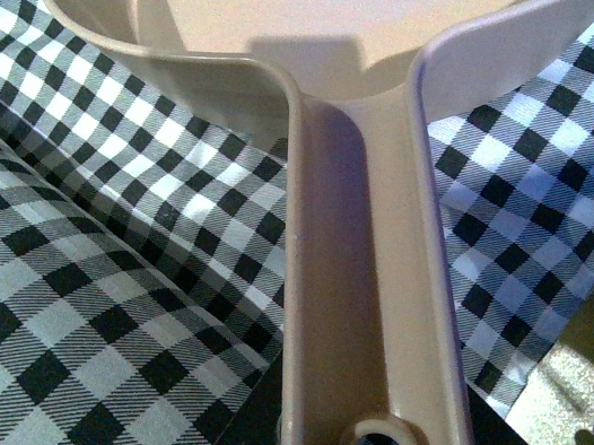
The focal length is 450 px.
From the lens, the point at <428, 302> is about 8cm away.
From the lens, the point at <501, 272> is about 16cm away.
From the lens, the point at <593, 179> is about 16cm away.
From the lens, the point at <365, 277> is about 10cm away.
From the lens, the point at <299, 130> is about 10cm away.
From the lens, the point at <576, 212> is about 16cm away.
